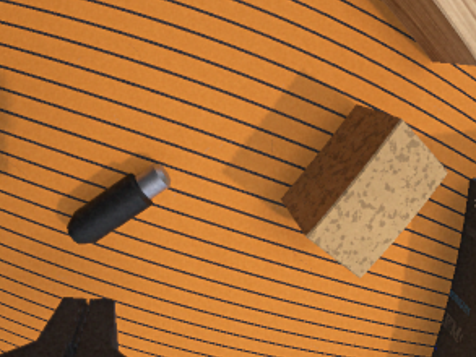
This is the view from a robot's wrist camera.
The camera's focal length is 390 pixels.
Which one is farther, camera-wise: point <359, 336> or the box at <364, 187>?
point <359, 336>

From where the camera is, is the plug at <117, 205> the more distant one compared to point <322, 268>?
no

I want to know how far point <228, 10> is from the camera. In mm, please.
166 mm

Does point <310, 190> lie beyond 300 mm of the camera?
no

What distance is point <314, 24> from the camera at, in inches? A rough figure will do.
7 in

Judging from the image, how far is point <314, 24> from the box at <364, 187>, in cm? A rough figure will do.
8 cm

